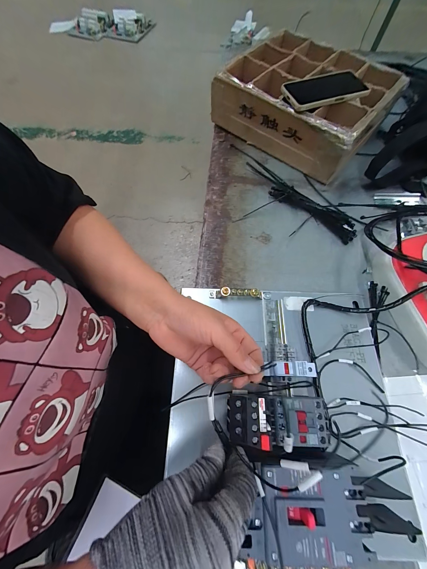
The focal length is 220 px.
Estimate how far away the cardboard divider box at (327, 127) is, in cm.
54.6
